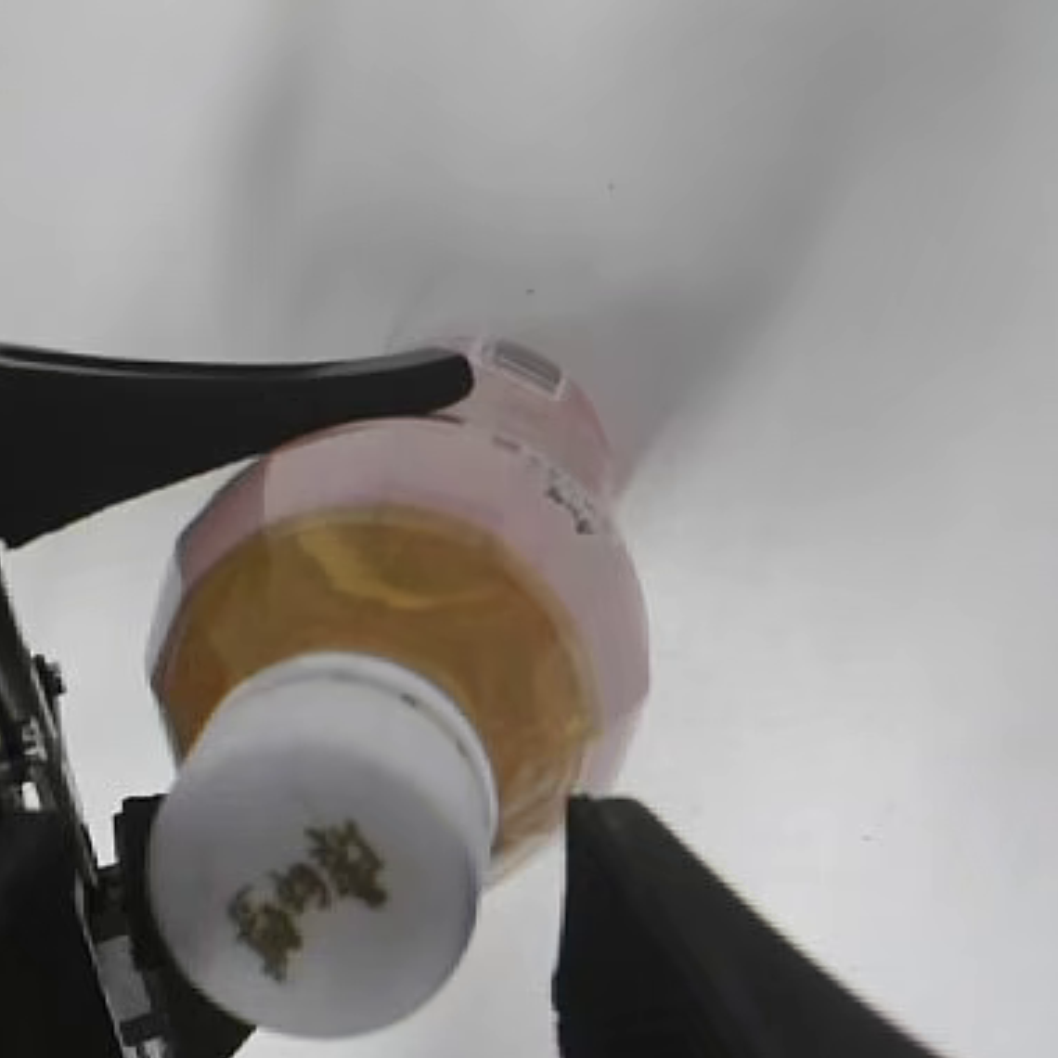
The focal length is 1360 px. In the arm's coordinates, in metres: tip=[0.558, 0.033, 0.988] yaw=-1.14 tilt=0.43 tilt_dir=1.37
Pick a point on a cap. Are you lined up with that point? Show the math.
Cap: pixel (324, 867)
Spot straight below the gripper: (344, 875)
Offset right in the image: about -0.002 m
Offset up in the image: about 0.001 m
Image right, in the arm's axes = (cos(yaw), sin(yaw)) = (cos(-1.14), sin(-1.14)) = (0.418, -0.909)
Image up, in the arm's axes = (-sin(yaw), cos(yaw)) = (0.909, 0.418)
Move = offset right * image right + offset up * image up = -0.002 * (0.418, -0.909) + 0.001 * (0.909, 0.418) = (0.000, 0.002) m
Goal = tip + move = (0.558, 0.033) + (0.000, 0.002) = (0.558, 0.035) m
Length of the move = sqrt(0.000^2 + 0.002^2) = 0.002 m
Lined up (within 0.02 m)? 0.002 < 0.02, so yes
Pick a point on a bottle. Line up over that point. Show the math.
Bottle: pixel (549, 558)
Spot straight below the gripper: (344, 875)
Offset right in the image: about 0.010 m
Offset up in the image: about 0.023 m
Image right, in the arm's axes = (cos(yaw), sin(yaw)) = (cos(-1.14), sin(-1.14)) = (0.418, -0.909)
Image up, in the arm's axes = (-sin(yaw), cos(yaw)) = (0.909, 0.418)
Move = offset right * image right + offset up * image up = 0.010 * (0.418, -0.909) + 0.023 * (0.909, 0.418) = (0.025, 0.001) m
Goal = tip + move = (0.558, 0.033) + (0.025, 0.001) = (0.583, 0.034) m
Length of the move = sqrt(0.025^2 + 0.001^2) = 0.025 m
Lined up before the move (within 0.02 m)? 0.025 >= 0.02, so no
